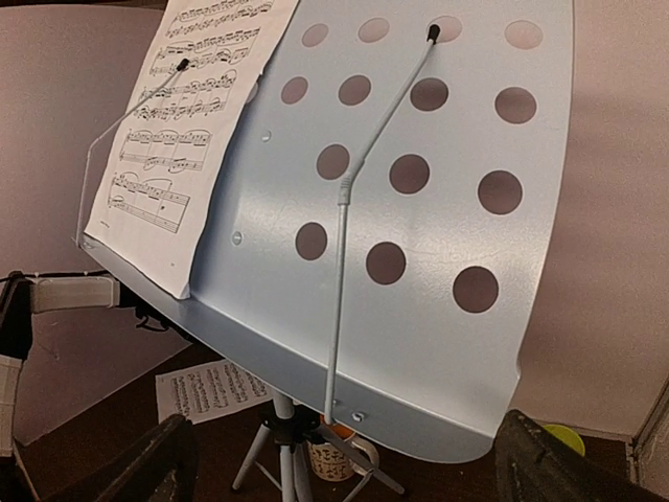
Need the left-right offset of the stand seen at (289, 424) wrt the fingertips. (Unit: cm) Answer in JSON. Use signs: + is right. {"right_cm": -5.1}
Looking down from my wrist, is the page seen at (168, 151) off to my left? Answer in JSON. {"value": true}
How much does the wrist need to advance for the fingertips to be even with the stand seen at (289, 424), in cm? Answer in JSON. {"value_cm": 15.6}
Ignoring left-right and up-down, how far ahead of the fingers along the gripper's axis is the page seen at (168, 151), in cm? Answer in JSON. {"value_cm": 20.2}
